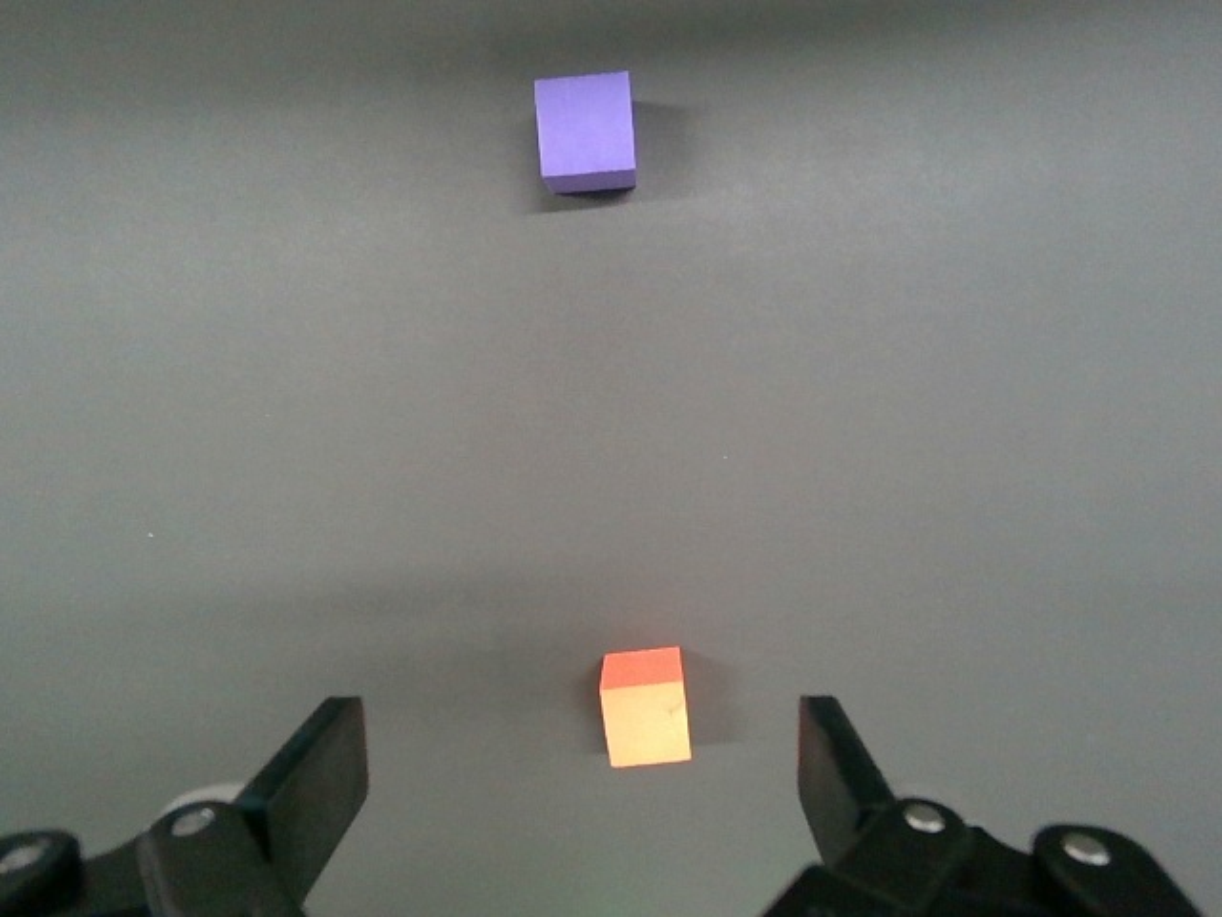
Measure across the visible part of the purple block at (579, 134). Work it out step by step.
Actual size ≈ 6.3 cm
Opposite edges: (538, 138), (635, 130)
Size in pixels = √((635 - 538)² + (138 - 130)²) = 97 px
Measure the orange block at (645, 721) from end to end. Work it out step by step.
Actual size ≈ 8.6 cm
Opposite edges: (637, 649), (650, 765)
Size in pixels = √((650 - 637)² + (765 - 649)²) = 117 px
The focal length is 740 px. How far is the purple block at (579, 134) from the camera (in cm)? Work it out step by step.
Depth = focal length · actual size / size in pixels = 740 · 6.3 / 97 = 48.1 cm
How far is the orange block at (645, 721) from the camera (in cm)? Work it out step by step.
Depth = focal length · actual size / size in pixels = 740 · 8.6 / 117 = 54.4 cm
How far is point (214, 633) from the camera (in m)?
0.606
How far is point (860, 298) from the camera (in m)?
0.541
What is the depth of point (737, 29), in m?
0.514
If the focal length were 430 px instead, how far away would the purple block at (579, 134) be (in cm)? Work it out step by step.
Depth = focal length · actual size / size in pixels = 430 · 6.3 / 97 = 27.9 cm
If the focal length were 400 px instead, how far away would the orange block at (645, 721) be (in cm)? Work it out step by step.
Depth = focal length · actual size / size in pixels = 400 · 8.6 / 117 = 29.4 cm
